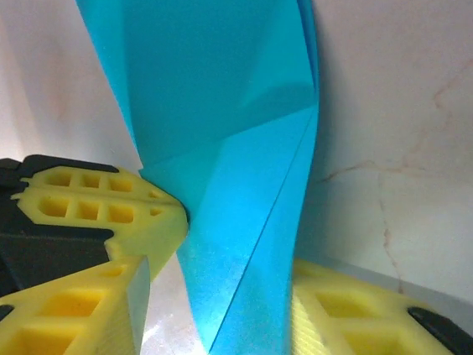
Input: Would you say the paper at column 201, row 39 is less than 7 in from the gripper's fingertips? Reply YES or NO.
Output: YES
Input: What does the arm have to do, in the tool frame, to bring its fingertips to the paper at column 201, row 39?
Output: left by 0.1 in, up by 2.3 in, forward by 1.6 in
